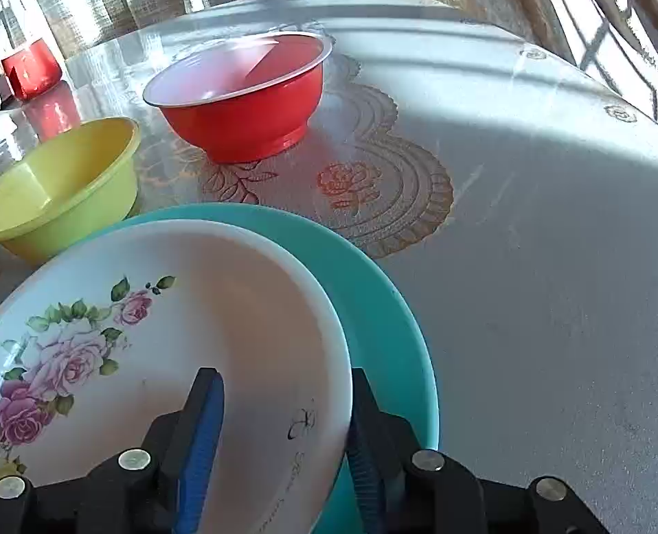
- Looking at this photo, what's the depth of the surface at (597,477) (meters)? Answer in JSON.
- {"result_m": 0.101}
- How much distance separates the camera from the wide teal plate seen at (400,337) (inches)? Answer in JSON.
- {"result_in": 5.3}
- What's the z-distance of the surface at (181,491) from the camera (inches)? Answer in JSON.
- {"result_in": 2.7}
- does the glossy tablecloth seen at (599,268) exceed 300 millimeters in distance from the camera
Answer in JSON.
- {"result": false}
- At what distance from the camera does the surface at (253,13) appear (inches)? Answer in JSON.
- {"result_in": 22.2}
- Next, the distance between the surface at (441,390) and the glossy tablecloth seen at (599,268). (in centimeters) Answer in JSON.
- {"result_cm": 9.3}
